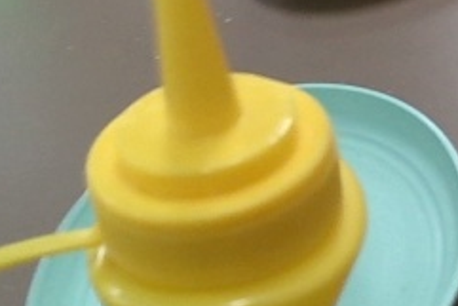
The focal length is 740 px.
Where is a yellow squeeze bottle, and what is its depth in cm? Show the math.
Location: (227, 198)
Edges: (96, 213), (343, 282)
Span in pixels = sqrt((343 - 96)^2 + (282 - 213)^2) = 256 px
Real span ≈ 3.4 cm
Distance = focal length * real span / span in pixels = 740 * 3.4 / 256 = 9.8 cm
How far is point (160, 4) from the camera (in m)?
0.092
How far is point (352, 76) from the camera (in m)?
0.421
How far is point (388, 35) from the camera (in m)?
0.442
